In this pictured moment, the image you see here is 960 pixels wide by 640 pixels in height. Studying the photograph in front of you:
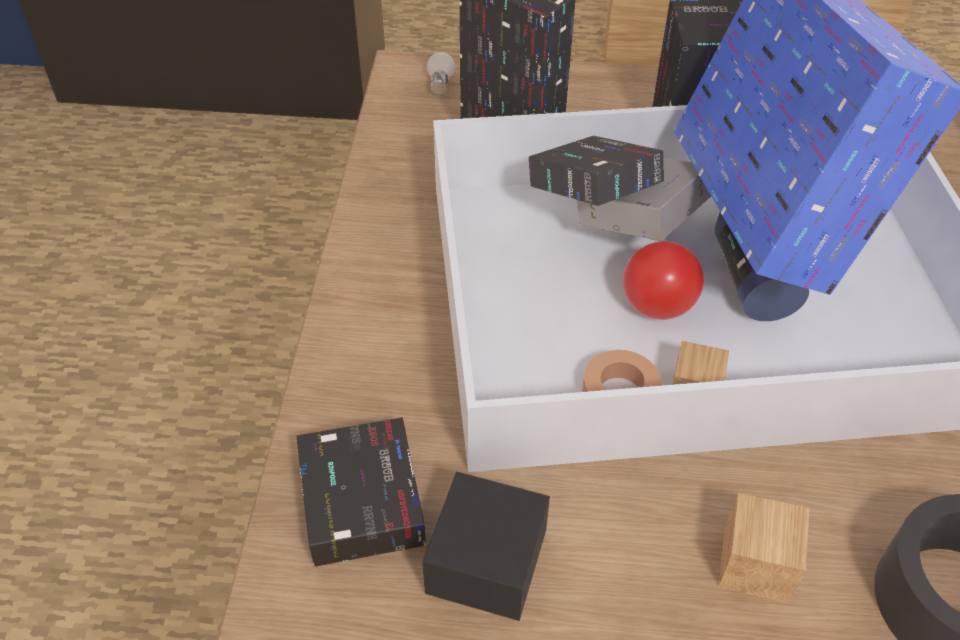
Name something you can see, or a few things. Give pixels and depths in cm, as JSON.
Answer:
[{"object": "box", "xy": [651, 205], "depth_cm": 75.9}]

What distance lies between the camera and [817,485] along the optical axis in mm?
693

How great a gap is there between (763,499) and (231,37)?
2015mm

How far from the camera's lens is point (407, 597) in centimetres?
63.7

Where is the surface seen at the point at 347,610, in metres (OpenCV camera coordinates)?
(-0.084, 0.183, 0.631)

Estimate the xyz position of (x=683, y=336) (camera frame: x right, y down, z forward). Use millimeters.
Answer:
(158, 13, 778)

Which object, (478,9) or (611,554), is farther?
(478,9)

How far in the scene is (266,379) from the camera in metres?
1.948

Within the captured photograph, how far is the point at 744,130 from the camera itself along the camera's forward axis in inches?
28.52

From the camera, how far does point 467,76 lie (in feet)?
2.902

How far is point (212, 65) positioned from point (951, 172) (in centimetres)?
189.1

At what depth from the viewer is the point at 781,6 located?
716mm

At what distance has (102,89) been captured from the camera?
2.479 meters

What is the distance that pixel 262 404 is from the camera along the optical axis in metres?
1.908

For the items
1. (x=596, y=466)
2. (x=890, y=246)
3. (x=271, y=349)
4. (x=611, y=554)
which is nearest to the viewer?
(x=611, y=554)

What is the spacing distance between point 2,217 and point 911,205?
6.614ft

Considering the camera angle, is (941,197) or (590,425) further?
(941,197)

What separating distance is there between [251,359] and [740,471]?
4.691 ft
